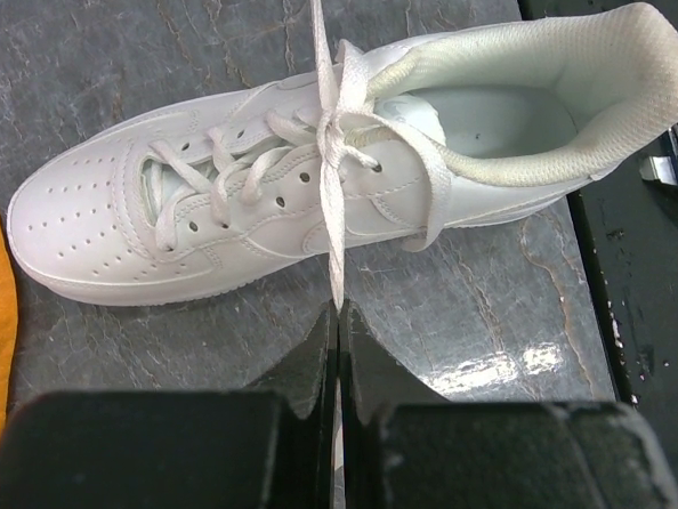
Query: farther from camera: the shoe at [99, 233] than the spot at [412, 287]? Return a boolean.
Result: false
